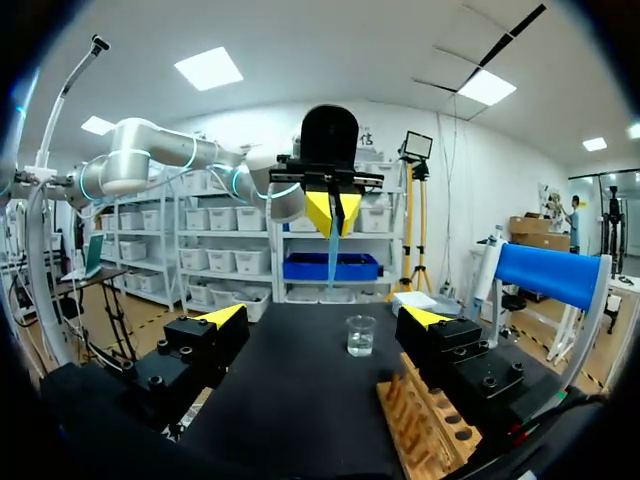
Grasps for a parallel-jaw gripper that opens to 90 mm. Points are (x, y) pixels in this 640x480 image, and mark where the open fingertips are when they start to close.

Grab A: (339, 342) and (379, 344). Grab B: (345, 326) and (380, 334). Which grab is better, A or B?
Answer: B

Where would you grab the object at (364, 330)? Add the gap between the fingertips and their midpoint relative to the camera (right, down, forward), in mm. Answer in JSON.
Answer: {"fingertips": [[341, 331], [379, 333]], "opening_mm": 87, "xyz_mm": [82, 225, 440]}

